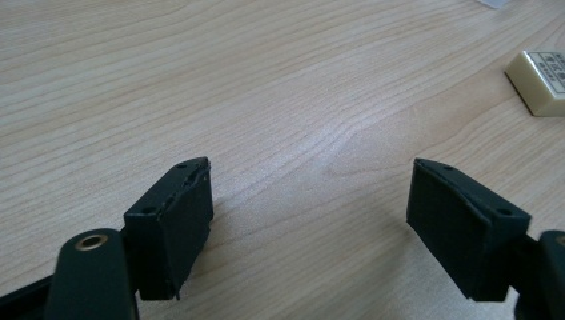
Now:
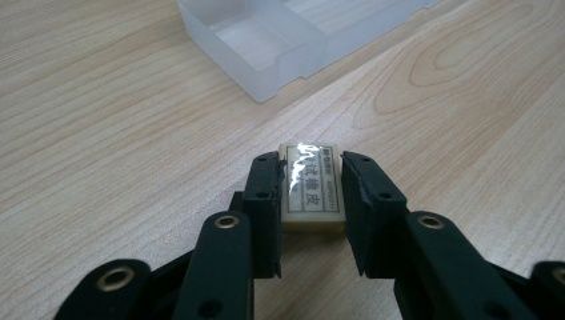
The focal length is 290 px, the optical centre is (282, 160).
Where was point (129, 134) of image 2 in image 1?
[376, 31]
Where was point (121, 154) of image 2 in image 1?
[375, 43]
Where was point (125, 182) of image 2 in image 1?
[385, 61]
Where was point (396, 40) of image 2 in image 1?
out of view
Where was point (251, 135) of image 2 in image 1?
[472, 46]
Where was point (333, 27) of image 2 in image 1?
out of view
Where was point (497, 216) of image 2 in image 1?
out of view
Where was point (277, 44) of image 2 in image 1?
out of view
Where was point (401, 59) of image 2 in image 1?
out of view
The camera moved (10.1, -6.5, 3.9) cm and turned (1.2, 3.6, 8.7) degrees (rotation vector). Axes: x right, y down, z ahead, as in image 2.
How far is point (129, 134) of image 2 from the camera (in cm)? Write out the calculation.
In image 1: (376, 31)
Lens distortion: small
With the camera's turn undone = (376, 31) rotated by (-1.2, -3.6, -8.7) degrees = (336, 29)
Parallax in x = 336 - 129 = 207 px
Pixels from centre = 336 - 282 = 54 px
Depth = (focal length * move right - pixels from centre * move ahead) / parallax = (290 * 10.1 - 54 * 3.9) / 207 = (2929 - 210.6) / 207 = 2718.4 / 207 = 13.1 cm
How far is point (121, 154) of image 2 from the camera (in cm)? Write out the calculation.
In image 1: (375, 43)
Lens distortion: small
With the camera's turn undone = (375, 43) rotated by (-1.2, -3.6, -8.7) degrees = (337, 41)
Parallax in x = 337 - 121 = 216 px
Pixels from centre = 337 - 282 = 55 px
Depth = (focal length * move right - pixels from centre * move ahead) / parallax = (290 * 10.1 - 55 * 3.9) / 216 = (2929 - 214.5) / 216 = 2714.5 / 216 = 12.6 cm
